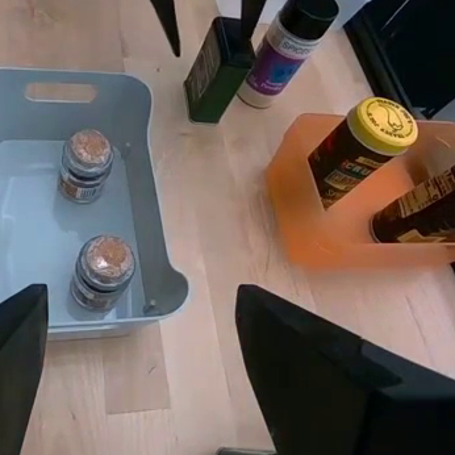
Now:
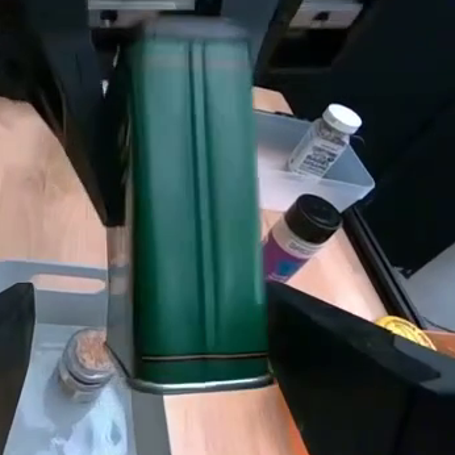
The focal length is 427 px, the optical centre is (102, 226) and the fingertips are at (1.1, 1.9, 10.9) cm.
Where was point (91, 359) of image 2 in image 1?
[88, 154]
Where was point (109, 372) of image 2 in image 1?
[109, 161]
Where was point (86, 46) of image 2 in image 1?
out of view
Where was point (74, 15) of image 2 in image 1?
out of view
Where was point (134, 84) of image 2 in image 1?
out of view
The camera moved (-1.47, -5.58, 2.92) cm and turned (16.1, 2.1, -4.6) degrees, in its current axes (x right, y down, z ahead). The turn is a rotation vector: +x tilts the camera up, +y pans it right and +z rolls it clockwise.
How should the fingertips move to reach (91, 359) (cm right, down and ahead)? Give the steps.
Match in image 1: (88, 154)
Lens distortion: small
With the camera's turn undone = (88, 154) rotated by (-16.1, -2.1, 4.6) degrees = (73, 273)
Shift in y = 273 - 359 = -86 px
Pixels from centre = 273 - 226 = 47 px
Depth = (focal length · move down - pixels from centre · move ahead) / shift = (427 · (-5.58) - 47 · 2.92) / (-86) = (-2382.66 - 137.24) / (-86) = -2519.9 / (-86) = 29.3 cm
Right of the camera = (x - centre x) · depth / focal length = (91 - 102) · 29.3 / 427 = -0.8 cm
Down from the camera = (y - centre y) · depth / focal length = (359 - 226) · 29.3 / 427 = 9.1 cm
From the fingertips = (right, down, depth) - fingertips = (-0.8, 9.1, 29.3) - (1.1, 1.9, 10.9) = (-1.9, 7.2, 18.4) cm
Is that point where the fingertips would close? no
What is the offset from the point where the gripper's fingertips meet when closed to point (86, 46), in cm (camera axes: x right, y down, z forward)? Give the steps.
Match in image 1: out of view, so can't triangulate
Depth by eye ≈ 12.5 cm
Right of the camera = (x - centre x) · depth / focal length = (86 - 102) · 12.5 / 427 = -0.5 cm
Down from the camera = (y - centre y) · depth / focal length = (46 - 226) · 12.5 / 427 = -5.3 cm
From the fingertips = (right, down, depth) - fingertips = (-0.5, -5.3, 12.5) - (1.1, 1.9, 10.9) = (-1.6, -7.2, 1.6) cm
Is that point where the fingertips would close? no
